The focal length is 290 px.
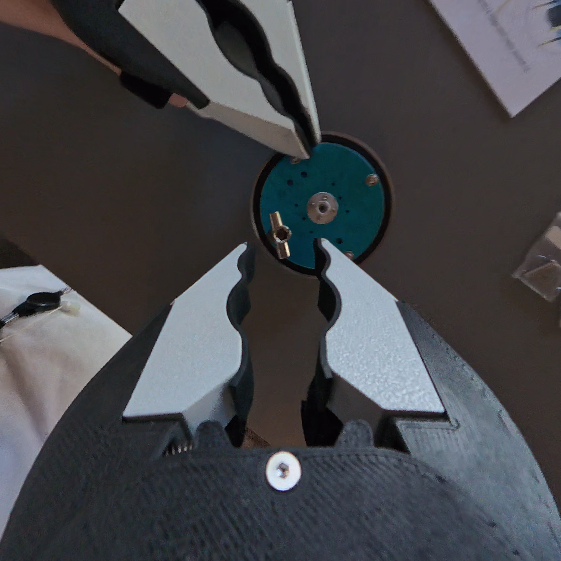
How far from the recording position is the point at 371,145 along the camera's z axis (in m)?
0.199

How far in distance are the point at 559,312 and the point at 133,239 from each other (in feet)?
1.106

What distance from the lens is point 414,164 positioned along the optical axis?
20.1 centimetres

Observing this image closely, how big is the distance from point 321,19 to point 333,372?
22.4 cm

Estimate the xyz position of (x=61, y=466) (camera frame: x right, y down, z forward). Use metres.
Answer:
(-0.042, 0.035, 0.057)

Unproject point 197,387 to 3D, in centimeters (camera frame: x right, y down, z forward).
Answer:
(-2.0, 2.6, 7.0)

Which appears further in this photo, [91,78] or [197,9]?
[91,78]

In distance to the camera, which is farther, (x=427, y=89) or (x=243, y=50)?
(x=427, y=89)

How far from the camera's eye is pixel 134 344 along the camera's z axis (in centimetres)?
8.1

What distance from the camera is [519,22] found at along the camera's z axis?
177 millimetres

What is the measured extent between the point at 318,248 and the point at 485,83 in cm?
18.1

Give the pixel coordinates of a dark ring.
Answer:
(388,206)

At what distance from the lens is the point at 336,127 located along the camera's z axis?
0.198 m

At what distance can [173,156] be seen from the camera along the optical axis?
0.679ft

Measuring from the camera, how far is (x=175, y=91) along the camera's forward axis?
120mm

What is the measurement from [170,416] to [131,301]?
0.196 metres

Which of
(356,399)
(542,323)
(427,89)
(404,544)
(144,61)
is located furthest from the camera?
(542,323)

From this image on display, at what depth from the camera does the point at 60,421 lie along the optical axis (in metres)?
0.064
